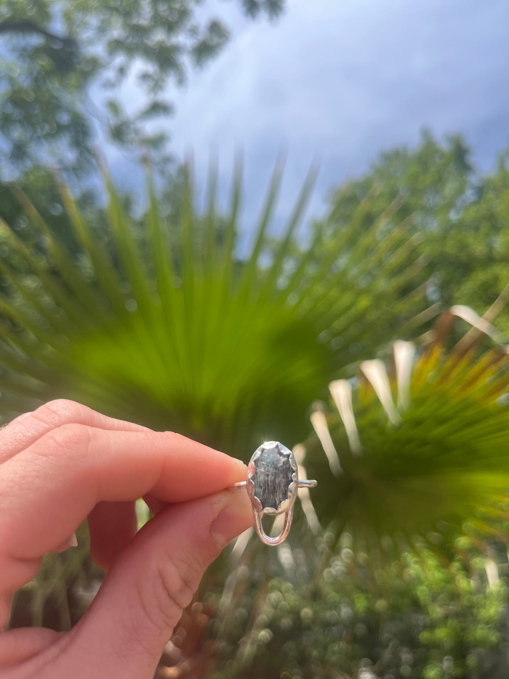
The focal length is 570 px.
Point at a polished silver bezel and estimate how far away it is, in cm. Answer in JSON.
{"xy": [290, 487], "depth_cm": 13.6}
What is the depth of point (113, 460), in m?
0.138
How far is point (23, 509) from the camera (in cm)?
12.4
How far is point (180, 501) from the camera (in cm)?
15.2
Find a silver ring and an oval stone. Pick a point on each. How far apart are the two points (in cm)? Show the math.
Silver ring: pixel (273, 487), depth ≈ 13.5 cm
Oval stone: pixel (272, 475), depth ≈ 13.5 cm
Gap in the image plane ≈ 0.3 cm
Depth gap = 13.5 - 13.5 = 0.0 cm
Distance = sqrt(gap in the image plane^2 + depth gap^2) = sqrt(0.3^2 + 0.0^2) = 0.3 cm
